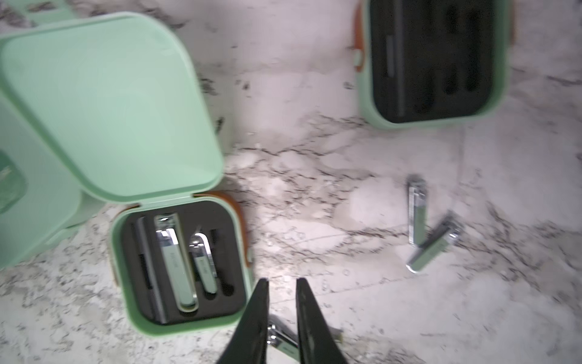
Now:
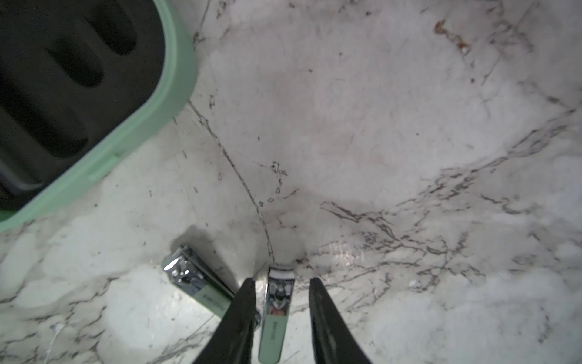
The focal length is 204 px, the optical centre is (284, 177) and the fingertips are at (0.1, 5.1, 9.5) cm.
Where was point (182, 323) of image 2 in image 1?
[384, 220]
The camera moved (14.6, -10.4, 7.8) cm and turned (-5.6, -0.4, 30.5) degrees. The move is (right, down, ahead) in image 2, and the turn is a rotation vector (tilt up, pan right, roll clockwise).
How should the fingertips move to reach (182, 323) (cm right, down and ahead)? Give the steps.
In image 1: (384, 220)
Lens distortion: small
With the camera's turn undone = (384, 220) rotated by (5.6, 0.4, -30.5) degrees = (388, 144)
Disparity in x = 388 − 182 = 206 px
Pixels from centre = 388 − 284 = 104 px
Depth = (focal length × move right − pixels from centre × move ahead) ÷ disparity = (204 × 14.6 − 104 × 7.8) ÷ 206 = (2978.4 − 811.2) ÷ 206 = 2167.2 ÷ 206 = 10.5 cm
Right of the camera ≈ -5.2 cm
Down from the camera ≈ 7.0 cm
From the fingertips = (right, down, depth) − fingertips = (-5.2, 7.0, 10.5) − (0.1, 5.1, 9.5) = (-5.3, 1.9, 1.0) cm
Between the fingers? no
